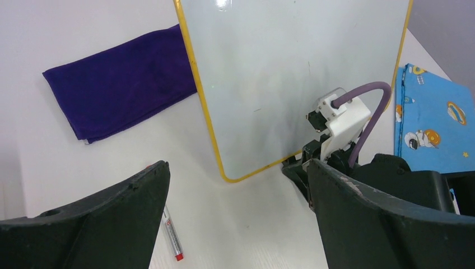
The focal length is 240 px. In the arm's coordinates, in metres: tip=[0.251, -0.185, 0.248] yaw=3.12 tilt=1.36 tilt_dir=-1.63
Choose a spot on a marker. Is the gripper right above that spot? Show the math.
Marker: pixel (167, 221)
Where the gripper would land: (213, 220)
Gap right in the image: about -0.065 m
Gap up in the image: about -0.002 m
Image right, in the arm's axes = (cos(yaw), sin(yaw)) = (cos(3.12), sin(3.12)) = (-1.000, 0.022)
Image up, in the arm's axes = (-sin(yaw), cos(yaw)) = (-0.022, -1.000)
Move = gap right * image right + gap up * image up = -0.065 * (-1.000, 0.022) + (-0.002) * (-0.022, -1.000) = (0.065, 0.001) m
Goal = tip + move = (0.251, -0.185) + (0.065, 0.001) = (0.316, -0.184) m
Distance to move = sqrt(0.065^2 + 0.001^2) = 0.065 m
Lined up (within 0.02 m)? 0.065 >= 0.02, so no
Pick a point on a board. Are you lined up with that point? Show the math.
Board: pixel (278, 50)
Where the gripper would land: (213, 220)
Gap right in the image: about 0.056 m
Gap up in the image: about 0.164 m
Image right, in the arm's axes = (cos(yaw), sin(yaw)) = (cos(3.12), sin(3.12)) = (-1.000, 0.022)
Image up, in the arm's axes = (-sin(yaw), cos(yaw)) = (-0.022, -1.000)
Move = gap right * image right + gap up * image up = 0.056 * (-1.000, 0.022) + 0.164 * (-0.022, -1.000) = (-0.060, -0.163) m
Goal = tip + move = (0.251, -0.185) + (-0.060, -0.163) = (0.191, -0.348) m
Distance to move = sqrt((-0.060)^2 + (-0.163)^2) = 0.174 m
Lined up (within 0.02 m)? 0.174 >= 0.02, so no
